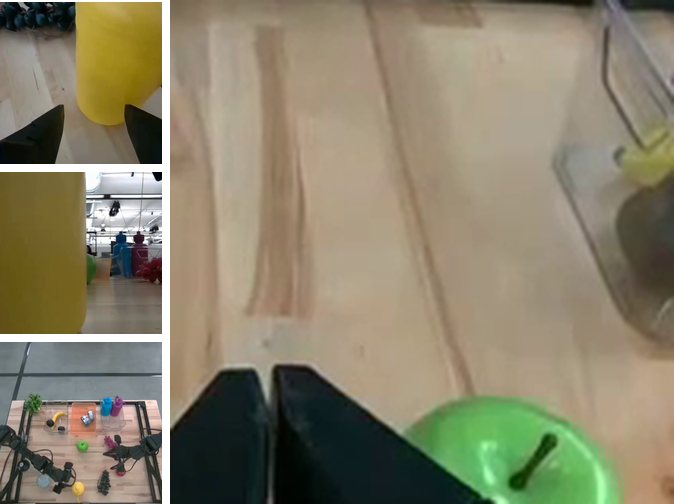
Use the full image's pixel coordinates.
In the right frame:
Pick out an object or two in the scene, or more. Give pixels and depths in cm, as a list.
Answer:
- green apple (516, 474): 33.0 cm

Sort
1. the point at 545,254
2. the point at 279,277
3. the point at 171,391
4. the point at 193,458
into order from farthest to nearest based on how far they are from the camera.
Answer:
the point at 545,254
the point at 279,277
the point at 171,391
the point at 193,458

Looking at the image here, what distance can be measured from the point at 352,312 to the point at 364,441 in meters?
0.371

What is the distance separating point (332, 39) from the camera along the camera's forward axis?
0.616m

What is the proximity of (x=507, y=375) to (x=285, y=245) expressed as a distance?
11.4 cm

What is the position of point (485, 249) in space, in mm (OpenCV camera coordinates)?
(27, -2, 506)

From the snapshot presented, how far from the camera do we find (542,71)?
63.6 centimetres

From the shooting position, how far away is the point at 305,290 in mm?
460

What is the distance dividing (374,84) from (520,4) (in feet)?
0.484

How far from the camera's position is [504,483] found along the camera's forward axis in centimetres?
32.7

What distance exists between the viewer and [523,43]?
25.74 inches

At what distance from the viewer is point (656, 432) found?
446 mm

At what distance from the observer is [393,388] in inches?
16.93

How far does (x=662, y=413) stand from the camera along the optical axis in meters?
0.455

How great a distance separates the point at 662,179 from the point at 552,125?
0.120 m

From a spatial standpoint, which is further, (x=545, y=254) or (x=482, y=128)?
(x=482, y=128)

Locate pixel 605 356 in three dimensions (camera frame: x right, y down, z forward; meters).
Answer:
(0.075, 0.045, 0.472)

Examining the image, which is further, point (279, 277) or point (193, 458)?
point (279, 277)
